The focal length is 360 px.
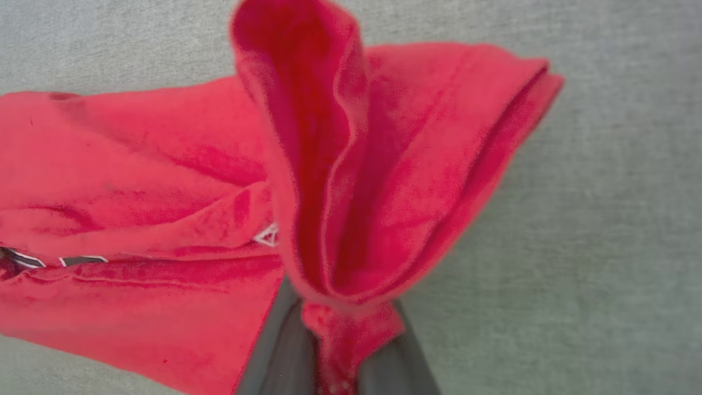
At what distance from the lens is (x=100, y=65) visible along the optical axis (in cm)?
19.2

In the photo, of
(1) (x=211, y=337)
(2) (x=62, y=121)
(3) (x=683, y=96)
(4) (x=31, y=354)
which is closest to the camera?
(3) (x=683, y=96)

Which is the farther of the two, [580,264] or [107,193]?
[107,193]

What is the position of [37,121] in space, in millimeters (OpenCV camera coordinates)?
(-172, -42, 184)

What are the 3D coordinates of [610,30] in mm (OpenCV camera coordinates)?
(84, -54, 120)

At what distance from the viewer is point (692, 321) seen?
4.25 inches

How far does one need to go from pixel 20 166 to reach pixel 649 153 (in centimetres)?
28.8

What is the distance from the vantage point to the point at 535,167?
123mm

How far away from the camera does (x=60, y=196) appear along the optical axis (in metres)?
0.178

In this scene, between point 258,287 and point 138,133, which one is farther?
point 138,133

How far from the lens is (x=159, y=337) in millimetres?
163

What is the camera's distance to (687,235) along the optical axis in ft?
0.359

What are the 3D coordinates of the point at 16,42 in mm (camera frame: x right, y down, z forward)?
(-232, -108, 230)

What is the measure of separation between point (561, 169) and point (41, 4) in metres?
0.320

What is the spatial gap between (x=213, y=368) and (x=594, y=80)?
7.27 inches

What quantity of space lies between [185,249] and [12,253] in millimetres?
141

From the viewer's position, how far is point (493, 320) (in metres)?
0.125

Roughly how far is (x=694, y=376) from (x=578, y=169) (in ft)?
0.231

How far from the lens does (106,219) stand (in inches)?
6.78

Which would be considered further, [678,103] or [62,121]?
[62,121]

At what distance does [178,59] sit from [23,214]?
12.1cm

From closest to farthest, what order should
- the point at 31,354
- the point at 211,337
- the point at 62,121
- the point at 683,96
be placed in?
1. the point at 683,96
2. the point at 211,337
3. the point at 62,121
4. the point at 31,354

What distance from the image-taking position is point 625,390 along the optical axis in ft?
0.368
